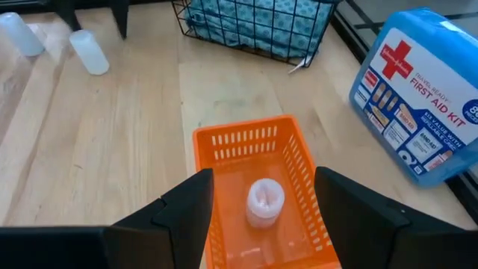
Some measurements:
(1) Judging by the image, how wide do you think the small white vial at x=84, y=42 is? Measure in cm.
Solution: I'd say 3.2 centimetres.
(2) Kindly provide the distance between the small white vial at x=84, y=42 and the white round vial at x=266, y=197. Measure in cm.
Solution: Around 33.9 centimetres, point to point.
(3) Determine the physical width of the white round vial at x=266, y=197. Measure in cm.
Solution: Roughly 3.2 centimetres.
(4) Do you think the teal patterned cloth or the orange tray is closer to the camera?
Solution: It looks like the orange tray is nearer.
